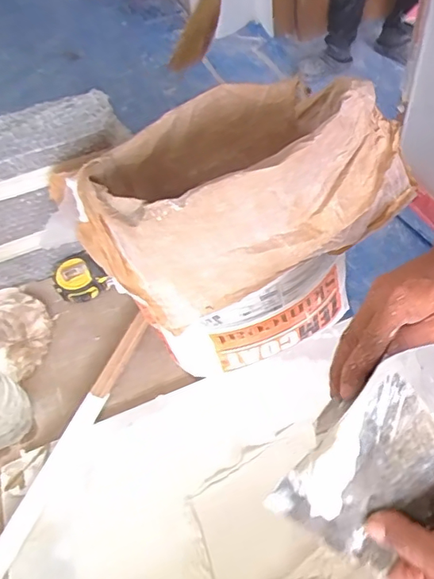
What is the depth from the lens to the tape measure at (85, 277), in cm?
74.6
